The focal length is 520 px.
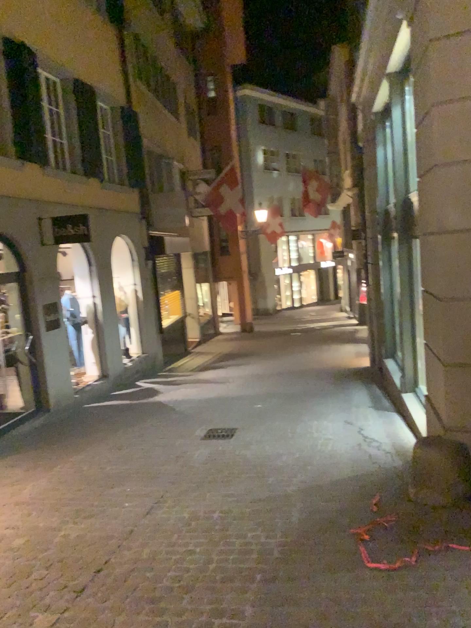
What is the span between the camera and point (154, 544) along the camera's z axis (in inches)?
137

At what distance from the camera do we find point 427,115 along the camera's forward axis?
363 cm

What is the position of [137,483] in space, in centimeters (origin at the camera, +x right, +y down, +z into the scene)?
(-86, 156, 463)

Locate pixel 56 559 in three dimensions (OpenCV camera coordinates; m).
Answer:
(-1.16, 1.64, 3.39)

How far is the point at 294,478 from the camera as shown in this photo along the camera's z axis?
445cm

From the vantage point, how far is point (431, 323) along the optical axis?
12.2ft

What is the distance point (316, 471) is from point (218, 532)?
1.30 metres

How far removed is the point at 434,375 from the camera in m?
3.74

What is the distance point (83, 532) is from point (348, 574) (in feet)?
6.36

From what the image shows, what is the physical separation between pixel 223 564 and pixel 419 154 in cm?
305

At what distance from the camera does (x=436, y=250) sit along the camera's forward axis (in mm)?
3574

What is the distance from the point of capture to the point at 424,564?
2.87m

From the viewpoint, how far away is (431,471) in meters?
3.64

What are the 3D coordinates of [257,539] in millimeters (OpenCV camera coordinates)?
(151, 1519, 3406)

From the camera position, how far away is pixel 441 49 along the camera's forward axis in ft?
11.3
